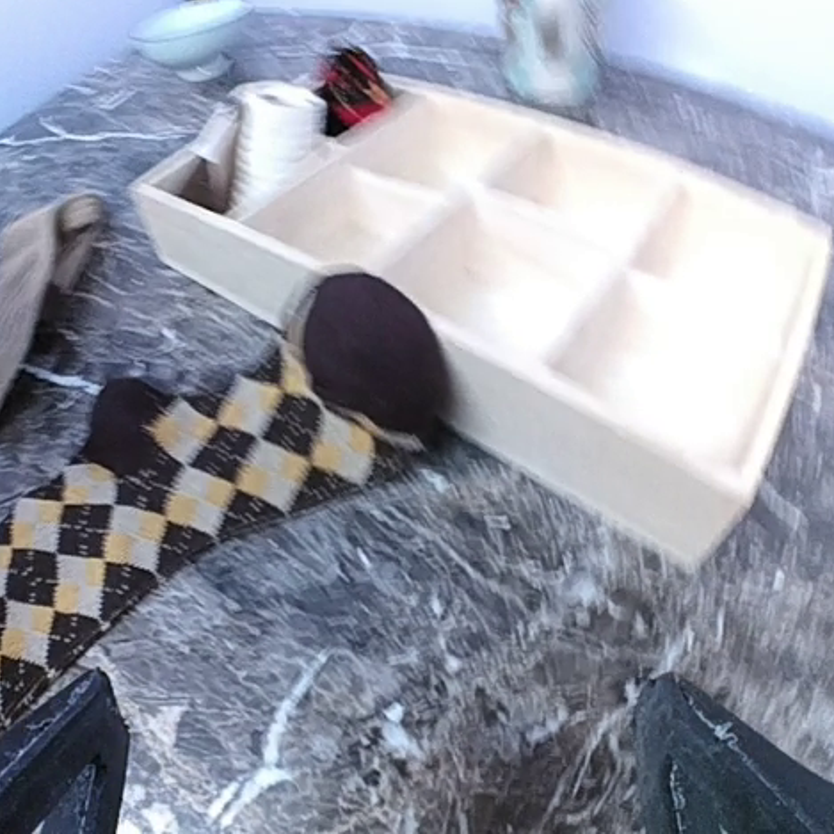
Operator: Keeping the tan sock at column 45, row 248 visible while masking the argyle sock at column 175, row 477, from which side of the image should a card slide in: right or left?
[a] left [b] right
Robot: [b]
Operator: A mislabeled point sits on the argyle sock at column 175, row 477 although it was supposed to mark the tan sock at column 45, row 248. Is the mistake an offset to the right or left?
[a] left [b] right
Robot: [b]
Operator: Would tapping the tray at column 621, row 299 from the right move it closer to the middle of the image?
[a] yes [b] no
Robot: [a]
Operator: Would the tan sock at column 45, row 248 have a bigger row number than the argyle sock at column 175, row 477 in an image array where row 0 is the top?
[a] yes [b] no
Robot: [b]
